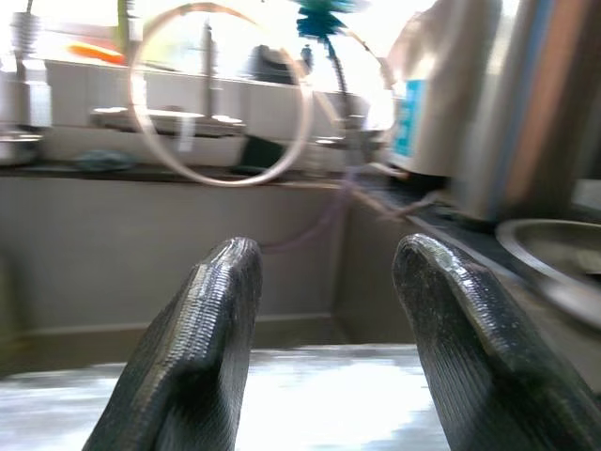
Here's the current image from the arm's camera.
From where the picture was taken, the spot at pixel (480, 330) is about 6.1cm away.
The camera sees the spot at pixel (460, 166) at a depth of 41.6cm.
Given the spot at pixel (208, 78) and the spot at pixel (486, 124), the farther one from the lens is the spot at pixel (208, 78).
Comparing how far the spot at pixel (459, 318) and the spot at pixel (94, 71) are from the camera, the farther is the spot at pixel (94, 71).
